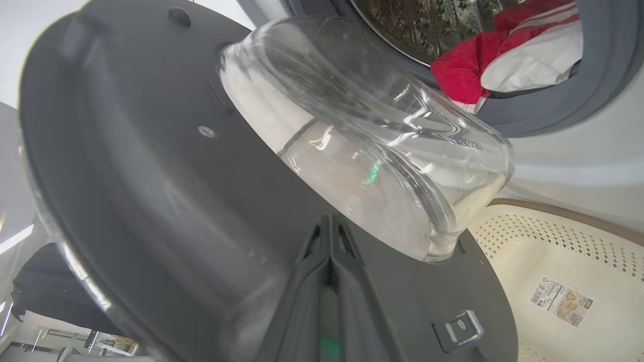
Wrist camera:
[request] closer to camera: the point at column 548, row 157 or the point at column 584, row 249?
A: the point at column 548, row 157 B: the point at column 584, row 249
[reply] A
[request] Depth of the point at column 511, row 75 from the viewer?
A: 17.1 inches B: 36.6 inches C: 11.7 inches D: 25.0 inches
[reply] C
[request] What's the distance to the point at column 543, row 161 from the camera position?
A: 22.5 inches B: 11.9 inches
[reply] B
[request] Camera-to-point at column 533, row 264 range?
A: 18.2 inches B: 35.3 inches
[reply] A
